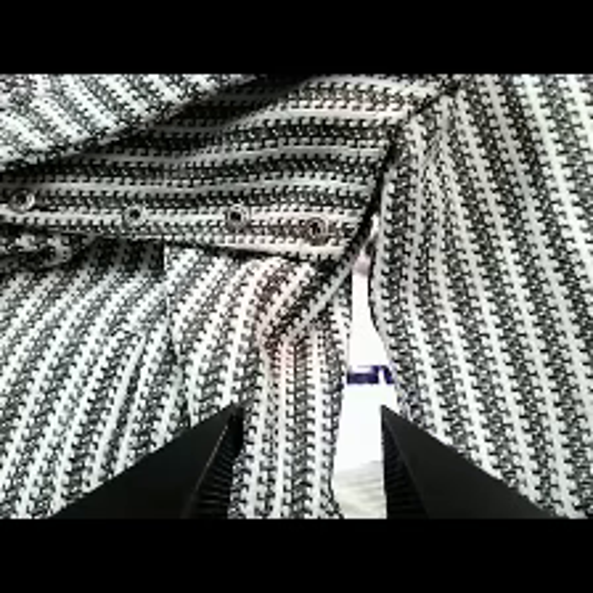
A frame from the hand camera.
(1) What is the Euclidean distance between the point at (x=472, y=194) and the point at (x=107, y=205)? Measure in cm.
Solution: Around 16.7cm, point to point.
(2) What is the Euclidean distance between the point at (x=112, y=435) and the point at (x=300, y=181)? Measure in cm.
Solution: Around 13.9cm, point to point.
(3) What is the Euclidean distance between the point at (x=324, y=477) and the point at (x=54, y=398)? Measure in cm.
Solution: Around 12.2cm, point to point.
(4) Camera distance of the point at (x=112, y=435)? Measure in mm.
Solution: 260mm, roughly.
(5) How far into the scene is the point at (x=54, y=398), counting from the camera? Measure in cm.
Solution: Close to 26.7cm.
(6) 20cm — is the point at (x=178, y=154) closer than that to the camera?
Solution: no
